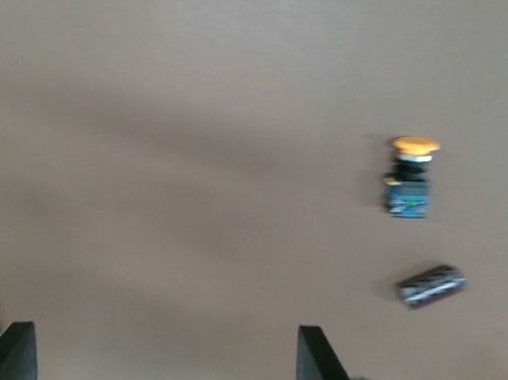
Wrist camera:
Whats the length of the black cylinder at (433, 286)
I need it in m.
approx. 0.071 meters
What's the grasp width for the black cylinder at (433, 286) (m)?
approx. 0.032 meters
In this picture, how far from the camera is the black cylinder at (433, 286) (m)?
approx. 0.485 meters
